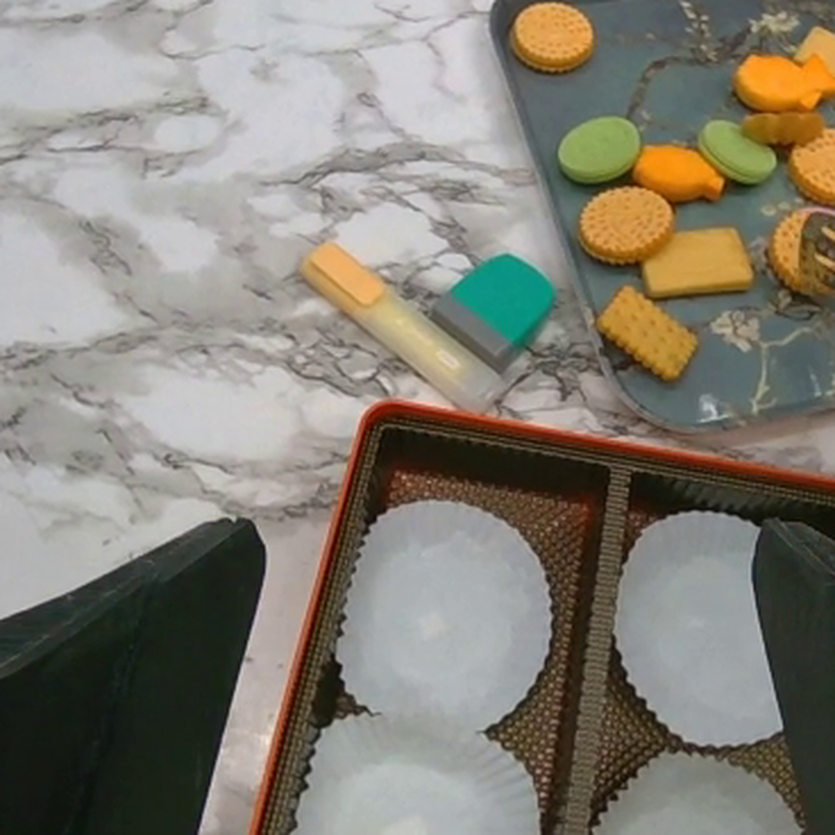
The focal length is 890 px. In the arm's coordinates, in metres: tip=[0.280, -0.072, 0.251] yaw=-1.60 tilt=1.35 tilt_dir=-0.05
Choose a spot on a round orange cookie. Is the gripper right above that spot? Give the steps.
Round orange cookie: pixel (625, 225)
Spot straight below the gripper: (467, 736)
Offset right in the picture ≈ 0.070 m
Offset up in the picture ≈ 0.248 m
Picture right, in the arm's axes = (cos(yaw), sin(yaw)) = (cos(-1.60), sin(-1.60)) = (-0.029, -1.000)
Picture up, in the arm's axes = (-sin(yaw), cos(yaw)) = (1.000, -0.029)
Move = offset right × picture right + offset up × picture up = 0.070 × (-0.029, -1.000) + 0.248 × (1.000, -0.029) = (0.246, -0.077) m
Target = tip + move = (0.280, -0.072) + (0.246, -0.077) = (0.526, -0.149) m
Length of the move = √(0.246² + (-0.077)²) = 0.258 m
Lined up (within 0.02 m)? 0.258 ≥ 0.02, so no
